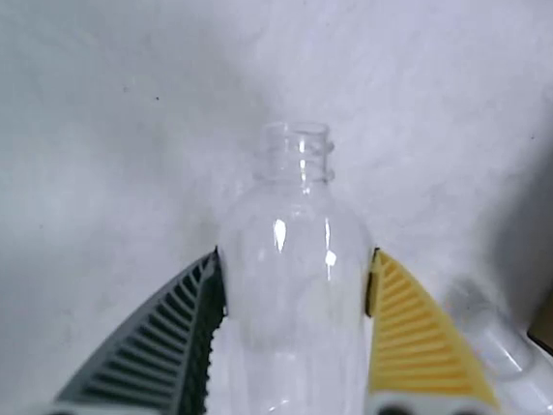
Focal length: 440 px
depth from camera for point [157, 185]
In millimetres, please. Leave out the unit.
170

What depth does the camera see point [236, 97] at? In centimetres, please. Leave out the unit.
16.9

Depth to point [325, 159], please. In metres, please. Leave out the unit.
0.172

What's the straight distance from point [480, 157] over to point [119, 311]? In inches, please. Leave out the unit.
6.2

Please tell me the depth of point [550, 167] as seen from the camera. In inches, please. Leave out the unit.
7.0

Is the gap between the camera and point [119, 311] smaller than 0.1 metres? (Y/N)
N.

